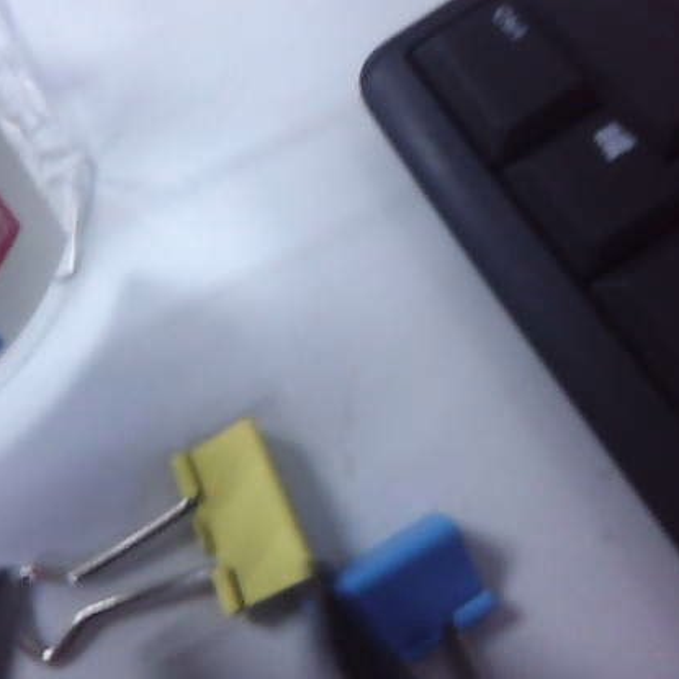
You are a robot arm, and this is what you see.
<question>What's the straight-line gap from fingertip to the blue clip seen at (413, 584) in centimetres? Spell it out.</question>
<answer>four centimetres</answer>
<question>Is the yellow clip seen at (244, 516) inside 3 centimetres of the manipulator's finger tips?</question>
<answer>yes</answer>
